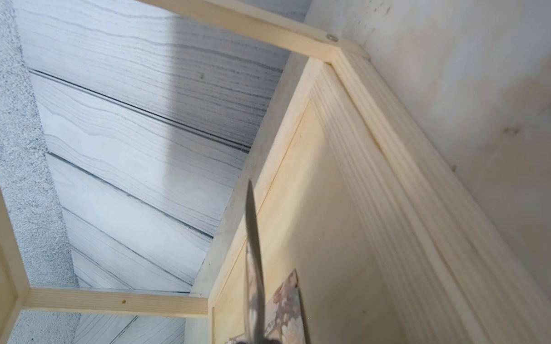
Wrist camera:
Query: How much is the distance from the surface at (x=75, y=294) to the surface at (x=107, y=194)?
Result: 18.8 centimeters
Query: Check the photo: how much farther is the surface at (x=107, y=194) than the surface at (x=300, y=200)?
Result: 29.9 centimeters
Query: Estimate how far from the lens the surface at (x=437, y=123) is.
Result: 11.6 centimeters
Query: Distance of the surface at (x=437, y=123) relative to the surface at (x=381, y=324)?
Result: 6.9 centimeters
Query: Given the surface at (x=451, y=44) and the surface at (x=60, y=193), return the one closer to the camera.
Result: The surface at (x=451, y=44)
